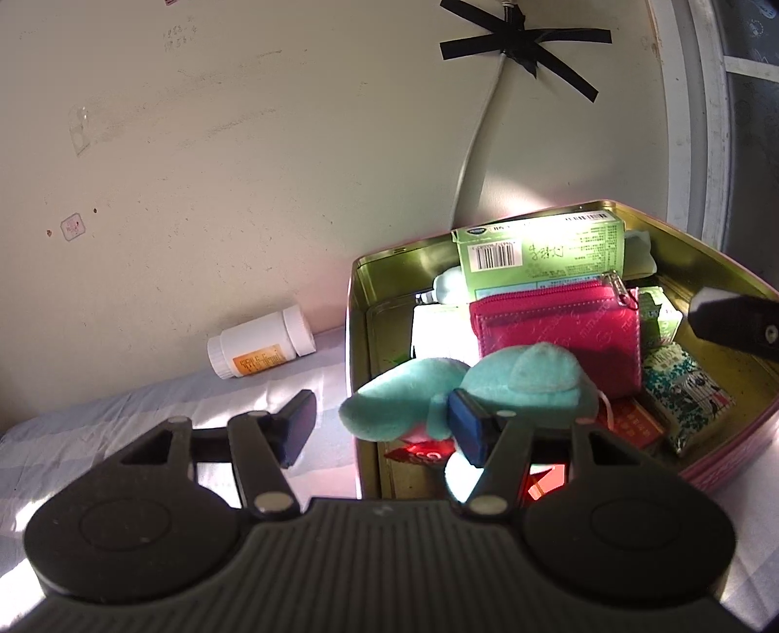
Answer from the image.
> Between the teal plush toy at (x=526, y=375) and the white pill bottle at (x=260, y=345), what's the distance?
Measured point to point, the teal plush toy and the white pill bottle are 26.6cm apart.
> Next, the distance between the striped cloth at (x=121, y=429) and the red packet at (x=633, y=423).
In the real scene, the striped cloth and the red packet at (x=633, y=423) are separated by 46.1cm, point to point.
> Who's farther from the camera here, the pink wallet or the green box?
In this photo, of the pink wallet and the green box, the more distant one is the green box.
